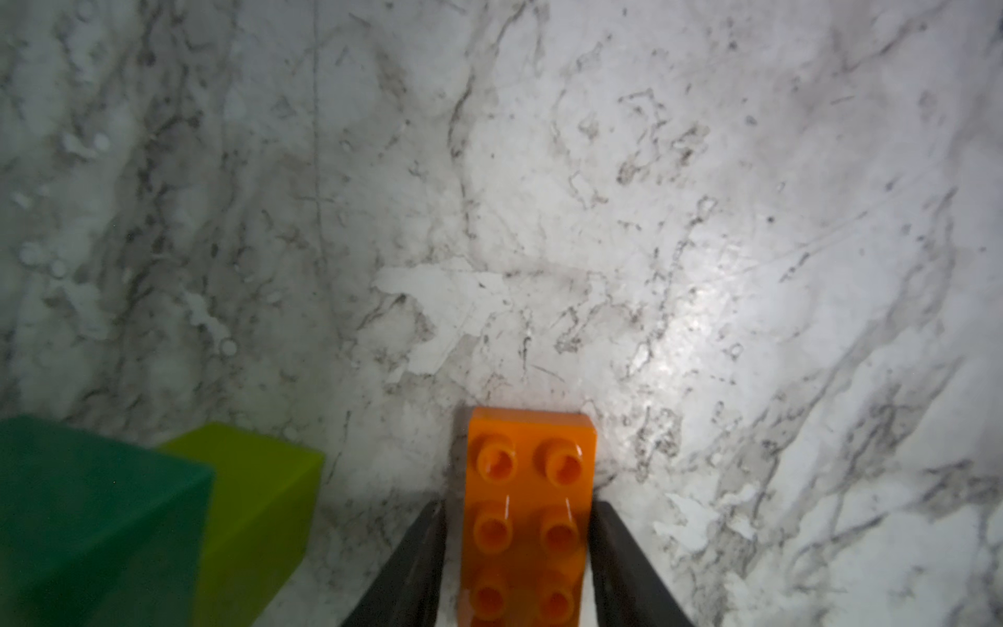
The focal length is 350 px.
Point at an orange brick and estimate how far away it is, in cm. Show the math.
Location: (531, 451)
Endpoints: (464, 516), (587, 524)
Span in the image = sqrt((587 - 464)^2 + (524 - 516)^2) = 123 px
Physical span: about 2.9 cm
Distance from the camera = focal length * physical span / span in the image = 350 * 2.9 / 123 = 8.3 cm
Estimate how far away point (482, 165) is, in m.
0.08
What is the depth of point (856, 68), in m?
0.08
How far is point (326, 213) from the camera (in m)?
0.08
